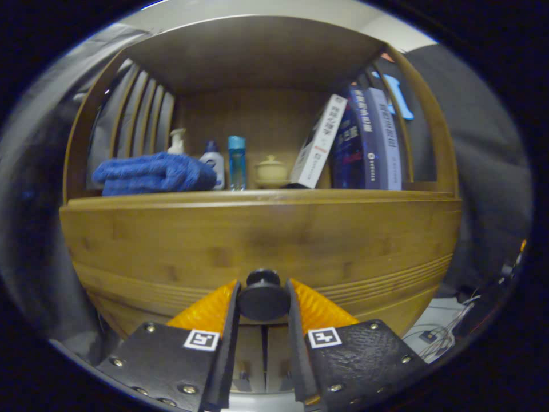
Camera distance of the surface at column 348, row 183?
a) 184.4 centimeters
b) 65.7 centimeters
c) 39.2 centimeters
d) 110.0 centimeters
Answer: c
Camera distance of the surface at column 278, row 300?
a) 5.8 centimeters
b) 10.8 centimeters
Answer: b
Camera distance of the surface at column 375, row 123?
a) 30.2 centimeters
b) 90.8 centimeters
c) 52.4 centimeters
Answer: a
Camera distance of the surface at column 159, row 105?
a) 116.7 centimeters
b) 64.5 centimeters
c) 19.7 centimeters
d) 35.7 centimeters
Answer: d
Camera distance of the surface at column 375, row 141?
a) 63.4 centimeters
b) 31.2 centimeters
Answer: b
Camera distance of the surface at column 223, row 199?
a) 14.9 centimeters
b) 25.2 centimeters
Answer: a
